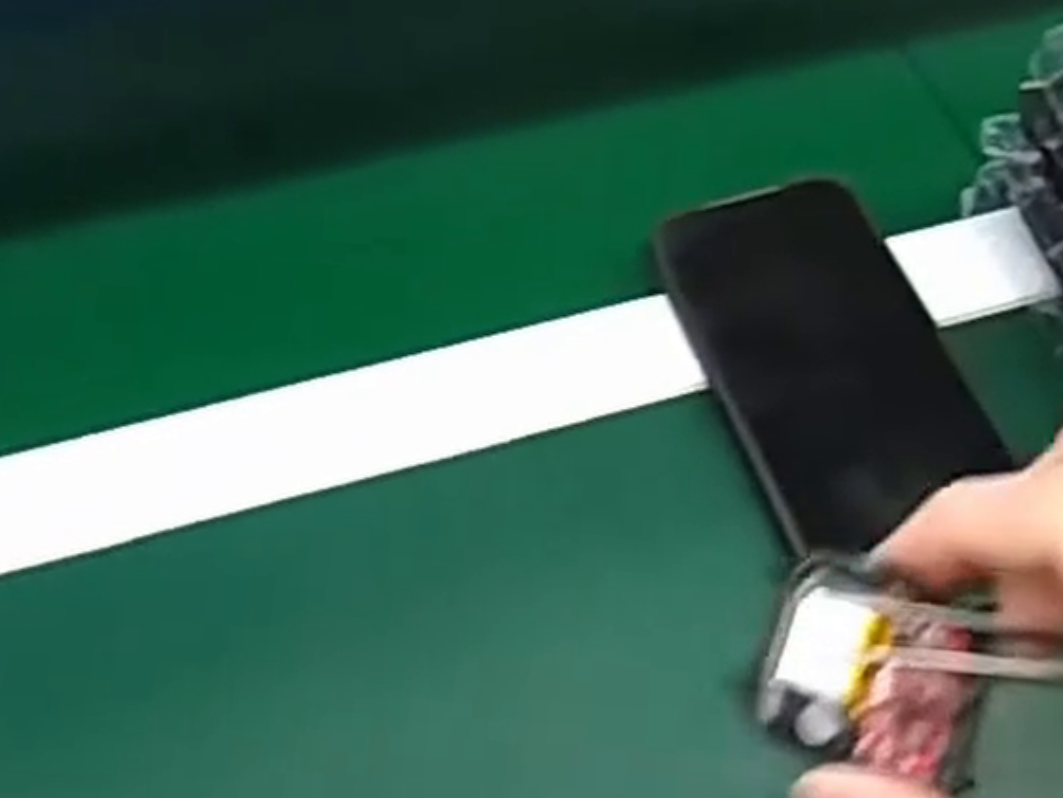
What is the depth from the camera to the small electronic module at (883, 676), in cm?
27.7
